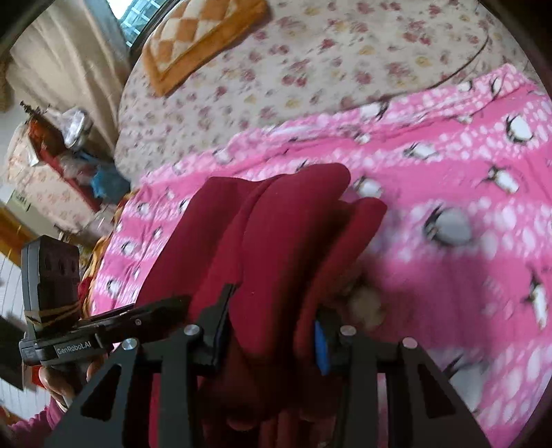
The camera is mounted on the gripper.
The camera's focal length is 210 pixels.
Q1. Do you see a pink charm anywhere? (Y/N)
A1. N

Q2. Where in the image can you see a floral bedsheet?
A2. (311, 69)

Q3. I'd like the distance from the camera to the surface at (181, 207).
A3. ~57.8 centimetres

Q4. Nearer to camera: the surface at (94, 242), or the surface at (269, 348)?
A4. the surface at (269, 348)

